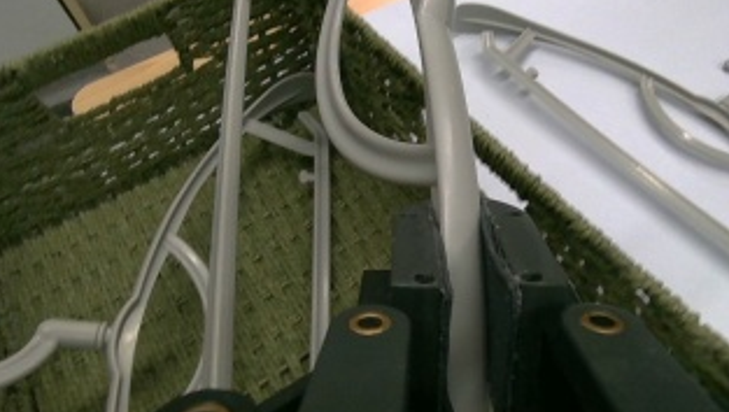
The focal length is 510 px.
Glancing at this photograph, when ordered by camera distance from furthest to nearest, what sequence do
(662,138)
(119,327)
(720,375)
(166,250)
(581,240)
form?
(662,138) → (166,250) → (119,327) → (581,240) → (720,375)

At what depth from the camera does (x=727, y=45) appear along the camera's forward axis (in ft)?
1.352

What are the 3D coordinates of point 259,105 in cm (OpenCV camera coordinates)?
(-7.2, -7.0, 36.1)

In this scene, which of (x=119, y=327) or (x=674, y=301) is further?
(x=119, y=327)

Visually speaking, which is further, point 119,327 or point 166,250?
point 166,250

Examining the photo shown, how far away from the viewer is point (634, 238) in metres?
0.314

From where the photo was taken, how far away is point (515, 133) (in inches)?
14.72

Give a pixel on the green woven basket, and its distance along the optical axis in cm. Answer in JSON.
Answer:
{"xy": [17, 154], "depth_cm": 31.7}

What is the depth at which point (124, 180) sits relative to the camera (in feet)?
1.186

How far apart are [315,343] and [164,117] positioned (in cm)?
18.6

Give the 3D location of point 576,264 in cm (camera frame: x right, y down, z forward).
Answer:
(8.6, 2.4, 19.9)

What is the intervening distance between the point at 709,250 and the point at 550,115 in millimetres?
147

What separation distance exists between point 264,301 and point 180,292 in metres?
0.053

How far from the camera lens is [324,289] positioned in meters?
0.301

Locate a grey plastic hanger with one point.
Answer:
(448,110)

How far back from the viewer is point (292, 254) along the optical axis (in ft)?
1.061

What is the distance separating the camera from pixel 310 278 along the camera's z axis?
311 mm

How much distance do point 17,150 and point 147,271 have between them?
0.400 ft

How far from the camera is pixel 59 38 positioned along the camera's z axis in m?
1.316
